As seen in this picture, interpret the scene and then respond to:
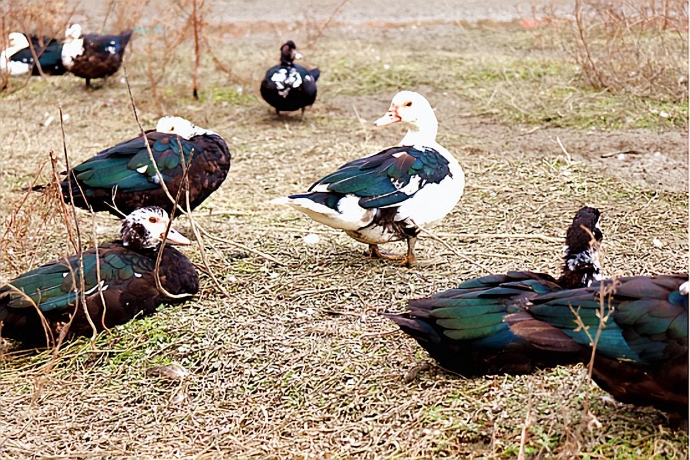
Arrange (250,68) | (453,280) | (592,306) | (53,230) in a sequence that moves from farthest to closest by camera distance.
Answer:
(250,68) → (53,230) → (453,280) → (592,306)

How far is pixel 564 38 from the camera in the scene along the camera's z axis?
1007 centimetres

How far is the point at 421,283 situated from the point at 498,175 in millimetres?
2074

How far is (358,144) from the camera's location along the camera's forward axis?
7.31 m

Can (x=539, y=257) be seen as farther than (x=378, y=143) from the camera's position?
No

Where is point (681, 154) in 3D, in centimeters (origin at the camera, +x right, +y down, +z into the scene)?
(253, -57, 673)

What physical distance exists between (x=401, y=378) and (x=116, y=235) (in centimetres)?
261

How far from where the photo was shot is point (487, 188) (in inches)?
242

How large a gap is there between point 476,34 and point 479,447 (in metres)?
8.53

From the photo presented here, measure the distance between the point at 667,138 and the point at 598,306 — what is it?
4.57m

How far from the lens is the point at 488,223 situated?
5566 millimetres

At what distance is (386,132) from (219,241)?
2.91 metres

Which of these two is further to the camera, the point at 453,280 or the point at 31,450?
the point at 453,280

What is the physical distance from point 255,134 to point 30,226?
2485mm

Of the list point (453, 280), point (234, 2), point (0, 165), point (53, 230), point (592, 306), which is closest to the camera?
point (592, 306)

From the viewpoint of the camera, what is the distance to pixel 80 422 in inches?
143

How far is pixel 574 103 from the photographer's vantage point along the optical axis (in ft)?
26.2

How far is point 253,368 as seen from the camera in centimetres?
388

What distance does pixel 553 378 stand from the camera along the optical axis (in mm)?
3510

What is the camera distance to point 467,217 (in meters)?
5.70

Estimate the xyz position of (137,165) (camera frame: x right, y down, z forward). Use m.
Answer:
(-1.20, -0.37, 5.17)

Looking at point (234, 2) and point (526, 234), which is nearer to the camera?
point (526, 234)

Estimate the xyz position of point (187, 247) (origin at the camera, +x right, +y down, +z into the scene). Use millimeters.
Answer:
(-959, 104, 5445)
